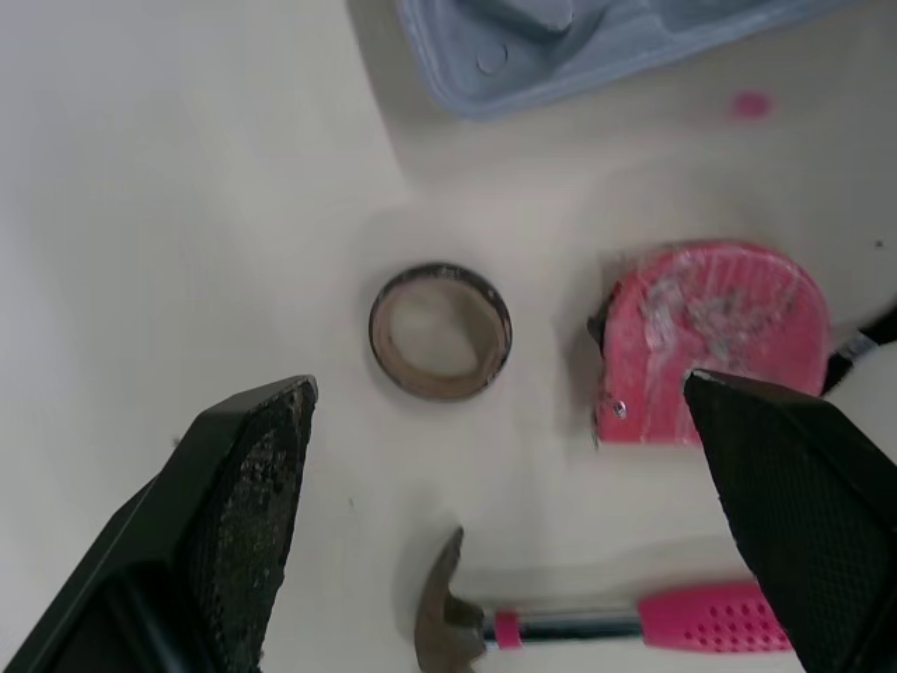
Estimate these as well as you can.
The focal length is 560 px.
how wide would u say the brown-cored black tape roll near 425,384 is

About 4 cm

